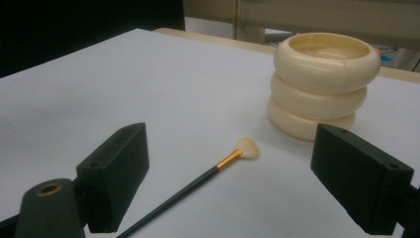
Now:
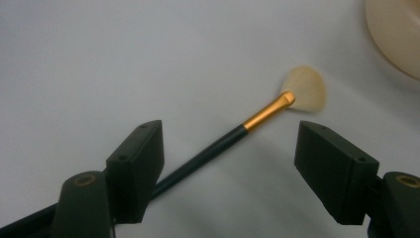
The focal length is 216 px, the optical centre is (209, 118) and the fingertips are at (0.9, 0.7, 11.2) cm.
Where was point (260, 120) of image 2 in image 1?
[225, 163]
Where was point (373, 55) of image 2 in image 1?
[280, 133]
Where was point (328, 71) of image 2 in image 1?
[258, 140]
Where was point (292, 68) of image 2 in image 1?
[239, 139]
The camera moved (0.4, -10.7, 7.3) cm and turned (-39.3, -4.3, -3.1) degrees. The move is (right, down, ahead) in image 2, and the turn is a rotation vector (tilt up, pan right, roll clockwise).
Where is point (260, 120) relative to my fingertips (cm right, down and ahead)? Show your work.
Match in image 1: (225, 163)
Lens distortion: small
Corrected for the turn = (225, 163) rotated by (39.3, 4.3, 3.1) degrees = (246, 7)
Parallax in y = 7 - 120 = -113 px
Pixels from centre = 7 - 118 = -111 px
Depth = (focal length * move down - pixels from centre * move ahead) / parallax = (216 * (-10.7) - (-111) * 7.3) / (-113) = (-2311.2 - (-810.3)) / (-113) = -1500.9 / (-113) = 13.3 cm
Right of the camera = (x - centre x) * depth / focal length = (260 - 209) * 13.3 / 216 = 3.1 cm
Down from the camera = (y - centre y) * depth / focal length = (120 - 118) * 13.3 / 216 = 0.1 cm
From the fingertips = (right, down, depth) - fingertips = (3.1, 0.1, 13.3) - (0.9, 0.7, 11.2) = (2.2, -0.6, 2.1) cm
Would the fingertips close on that exact spot? no
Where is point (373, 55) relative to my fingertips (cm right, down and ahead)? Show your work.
Match in image 1: (280, 133)
Lens distortion: small
Corrected for the turn = (280, 133) rotated by (39.3, 4.3, 3.1) degrees = (321, -31)
Parallax in y = -31 - 55 = -86 px
Pixels from centre = -31 - 118 = -149 px
Depth = (focal length * move down - pixels from centre * move ahead) / parallax = (216 * (-10.7) - (-149) * 7.3) / (-86) = (-2311.2 - (-1087.7)) / (-86) = -1223.5 / (-86) = 14.2 cm
Right of the camera = (x - centre x) * depth / focal length = (373 - 209) * 14.2 / 216 = 10.8 cm
Down from the camera = (y - centre y) * depth / focal length = (55 - 118) * 14.2 / 216 = -4.1 cm
From the fingertips = (right, down, depth) - fingertips = (10.8, -4.1, 14.2) - (0.9, 0.7, 11.2) = (9.9, -4.8, 3.0) cm
Would the fingertips close on that exact spot? no
